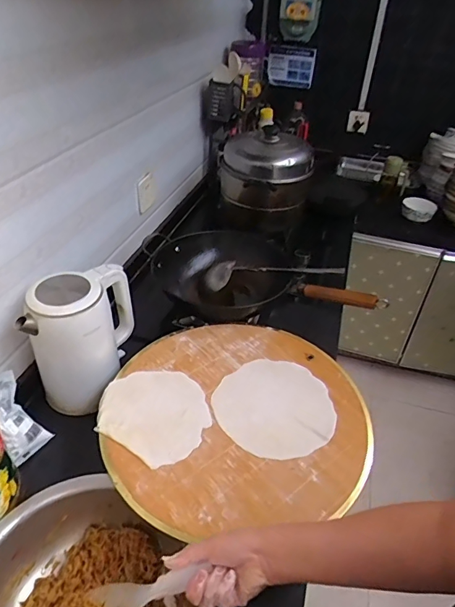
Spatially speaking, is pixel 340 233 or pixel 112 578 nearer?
pixel 112 578

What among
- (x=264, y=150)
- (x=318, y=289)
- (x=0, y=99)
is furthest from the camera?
(x=264, y=150)

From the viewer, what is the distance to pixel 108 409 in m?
0.720

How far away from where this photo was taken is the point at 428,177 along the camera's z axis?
1.664 metres

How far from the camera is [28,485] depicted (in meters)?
0.782

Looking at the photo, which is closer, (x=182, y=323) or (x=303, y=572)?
(x=303, y=572)

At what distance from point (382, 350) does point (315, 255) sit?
633 millimetres

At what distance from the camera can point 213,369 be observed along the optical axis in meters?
0.824

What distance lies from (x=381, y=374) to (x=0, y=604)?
1722 millimetres

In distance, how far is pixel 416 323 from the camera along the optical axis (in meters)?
1.752

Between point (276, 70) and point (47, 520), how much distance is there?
1.874 m

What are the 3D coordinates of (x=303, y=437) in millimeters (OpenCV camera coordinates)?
(126, 221, 709)

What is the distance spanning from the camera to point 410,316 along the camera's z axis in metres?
1.739

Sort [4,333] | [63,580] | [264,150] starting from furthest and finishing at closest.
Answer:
[264,150] → [4,333] → [63,580]

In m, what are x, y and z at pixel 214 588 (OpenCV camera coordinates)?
(-0.014, 0.307, 0.462)

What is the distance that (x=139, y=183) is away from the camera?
3.881ft

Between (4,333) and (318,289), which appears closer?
(4,333)

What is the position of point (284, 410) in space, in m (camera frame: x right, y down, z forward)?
(0.100, 0.188, 0.752)

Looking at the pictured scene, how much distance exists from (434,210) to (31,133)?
130.8 cm

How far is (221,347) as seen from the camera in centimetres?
87.0

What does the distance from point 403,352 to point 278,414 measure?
1.327 m

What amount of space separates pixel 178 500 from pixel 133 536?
9.8 centimetres

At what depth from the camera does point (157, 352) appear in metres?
0.858
